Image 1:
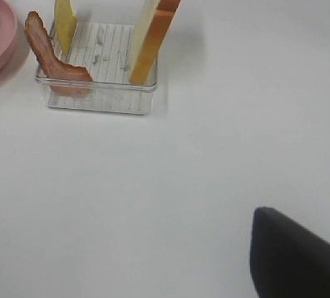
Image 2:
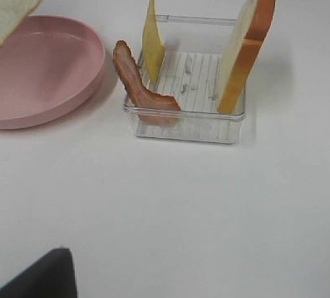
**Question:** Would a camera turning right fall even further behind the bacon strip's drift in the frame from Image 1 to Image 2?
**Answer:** no

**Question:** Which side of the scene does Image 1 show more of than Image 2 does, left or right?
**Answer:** right

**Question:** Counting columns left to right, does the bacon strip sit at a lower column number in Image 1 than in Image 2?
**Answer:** yes

